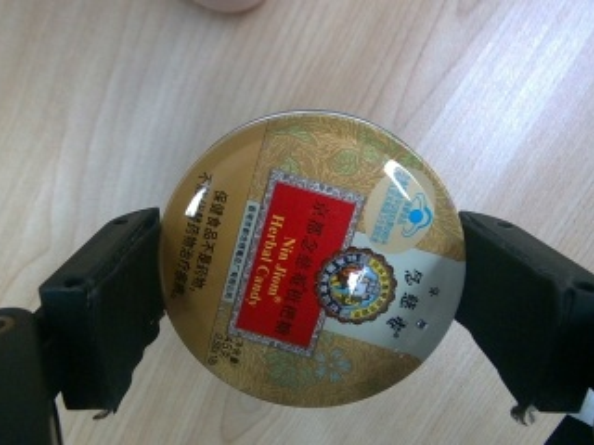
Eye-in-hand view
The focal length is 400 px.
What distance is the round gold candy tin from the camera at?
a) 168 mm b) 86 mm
b
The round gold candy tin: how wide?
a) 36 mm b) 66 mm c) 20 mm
b
